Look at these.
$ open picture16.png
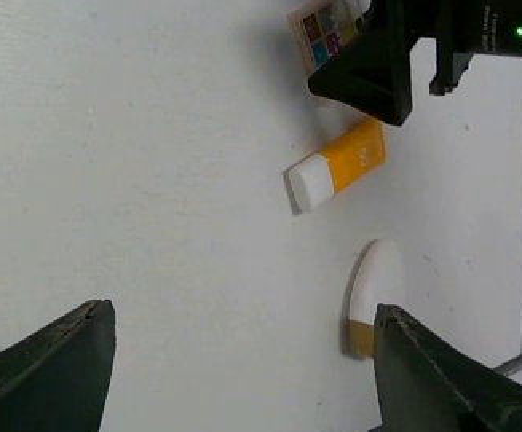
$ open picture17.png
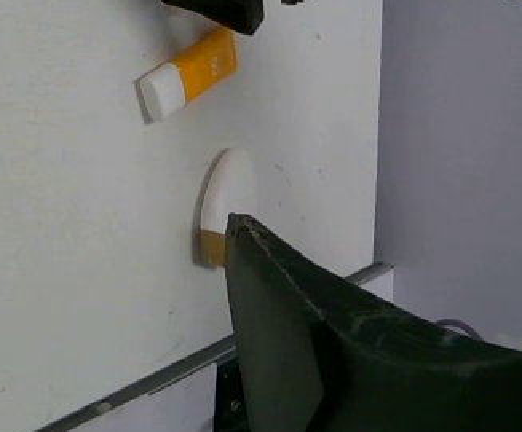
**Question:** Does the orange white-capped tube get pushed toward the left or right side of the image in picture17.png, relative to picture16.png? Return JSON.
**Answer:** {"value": "left"}

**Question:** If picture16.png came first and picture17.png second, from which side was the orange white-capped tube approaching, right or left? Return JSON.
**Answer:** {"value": "right"}

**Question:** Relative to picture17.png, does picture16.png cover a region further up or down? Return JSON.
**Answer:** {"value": "up"}

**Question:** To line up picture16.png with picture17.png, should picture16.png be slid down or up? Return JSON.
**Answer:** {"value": "up"}

